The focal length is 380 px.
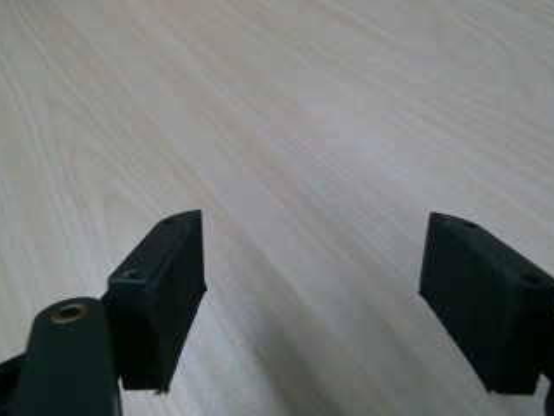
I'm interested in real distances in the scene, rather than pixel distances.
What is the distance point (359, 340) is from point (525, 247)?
66mm

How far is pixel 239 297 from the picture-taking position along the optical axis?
5.28 inches

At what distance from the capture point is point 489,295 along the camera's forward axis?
2.79 inches

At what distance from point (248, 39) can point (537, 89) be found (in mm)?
142

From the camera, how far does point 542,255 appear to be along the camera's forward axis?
12.5 cm

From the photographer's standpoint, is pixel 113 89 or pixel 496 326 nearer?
pixel 496 326

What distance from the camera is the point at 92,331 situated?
0.06 metres

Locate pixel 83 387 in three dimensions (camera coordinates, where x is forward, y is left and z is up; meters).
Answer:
(0.049, 0.025, -0.023)

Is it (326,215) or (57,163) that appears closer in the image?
(326,215)

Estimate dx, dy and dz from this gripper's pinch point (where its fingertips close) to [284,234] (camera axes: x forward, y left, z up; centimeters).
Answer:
(3.1, 0.6, -0.4)

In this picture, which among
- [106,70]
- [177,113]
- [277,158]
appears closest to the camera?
[277,158]

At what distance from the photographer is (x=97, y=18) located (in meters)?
0.24

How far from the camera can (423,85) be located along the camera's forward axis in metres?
0.17

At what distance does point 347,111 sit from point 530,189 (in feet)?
0.26

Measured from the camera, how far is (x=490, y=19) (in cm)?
18.6

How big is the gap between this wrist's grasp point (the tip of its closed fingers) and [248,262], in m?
0.04

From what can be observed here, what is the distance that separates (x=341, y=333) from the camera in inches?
4.83

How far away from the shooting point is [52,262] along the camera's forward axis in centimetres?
15.4

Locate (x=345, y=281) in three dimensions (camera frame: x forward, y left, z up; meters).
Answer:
(0.131, -0.024, -0.026)

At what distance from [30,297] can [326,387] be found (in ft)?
0.39

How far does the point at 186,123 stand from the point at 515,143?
143 millimetres

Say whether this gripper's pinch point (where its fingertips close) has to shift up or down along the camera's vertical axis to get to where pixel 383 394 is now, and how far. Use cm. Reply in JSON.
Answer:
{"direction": "down", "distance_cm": 4.9}

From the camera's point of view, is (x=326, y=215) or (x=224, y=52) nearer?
(x=326, y=215)

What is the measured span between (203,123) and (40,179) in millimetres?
82

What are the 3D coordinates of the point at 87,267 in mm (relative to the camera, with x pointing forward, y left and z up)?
(150, 76, -24)

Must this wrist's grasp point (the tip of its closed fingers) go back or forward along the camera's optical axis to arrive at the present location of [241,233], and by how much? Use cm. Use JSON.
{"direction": "forward", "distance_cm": 3.5}

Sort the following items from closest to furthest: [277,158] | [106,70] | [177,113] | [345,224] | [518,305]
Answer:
[518,305] → [345,224] → [277,158] → [177,113] → [106,70]
